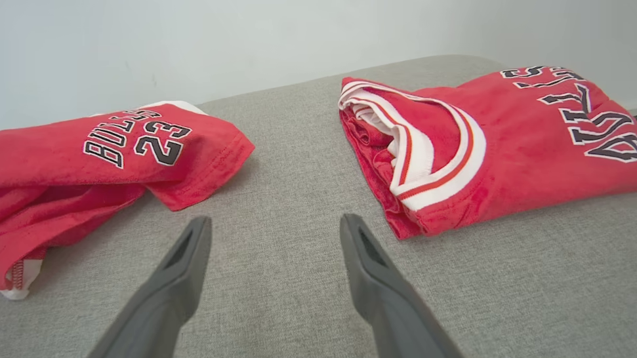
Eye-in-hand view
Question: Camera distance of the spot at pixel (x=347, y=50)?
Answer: 63.5 centimetres

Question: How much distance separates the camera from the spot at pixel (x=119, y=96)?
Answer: 57.6 centimetres

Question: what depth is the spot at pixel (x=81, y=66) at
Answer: 53.7 centimetres

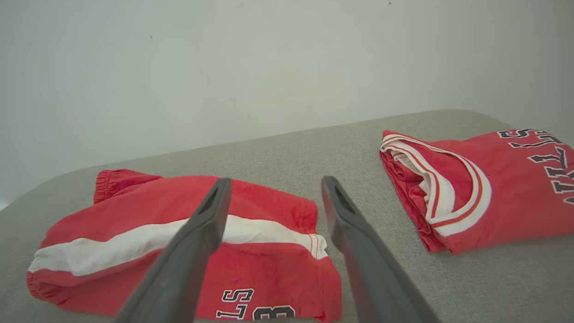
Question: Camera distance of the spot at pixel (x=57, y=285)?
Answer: 19.3 centimetres

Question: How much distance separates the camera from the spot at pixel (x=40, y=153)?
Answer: 71.8 centimetres

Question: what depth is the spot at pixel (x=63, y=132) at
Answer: 68.2 centimetres

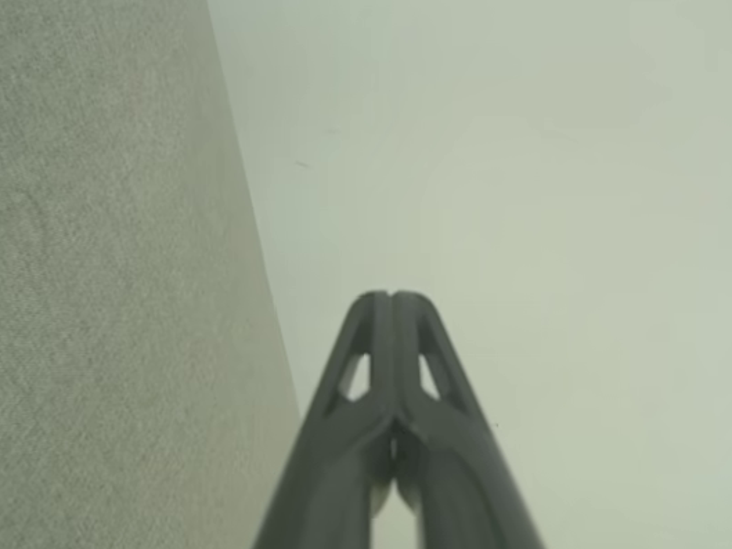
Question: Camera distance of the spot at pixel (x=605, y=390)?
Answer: 75.8 centimetres

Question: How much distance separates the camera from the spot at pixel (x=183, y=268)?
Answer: 33.2 centimetres

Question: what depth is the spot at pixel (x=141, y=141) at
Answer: 29.1 centimetres

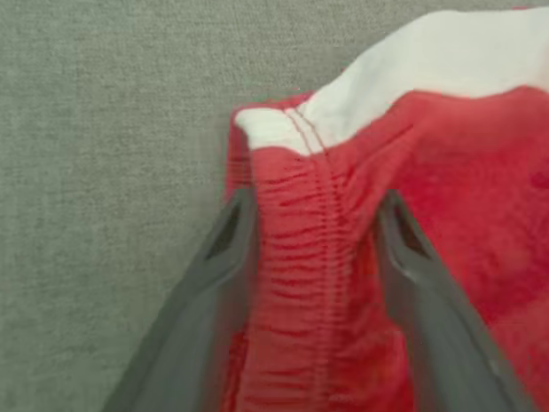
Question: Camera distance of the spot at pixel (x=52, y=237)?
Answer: 11.1 centimetres

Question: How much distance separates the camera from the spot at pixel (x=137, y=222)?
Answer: 11.7 centimetres

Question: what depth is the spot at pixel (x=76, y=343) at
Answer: 10.6 centimetres

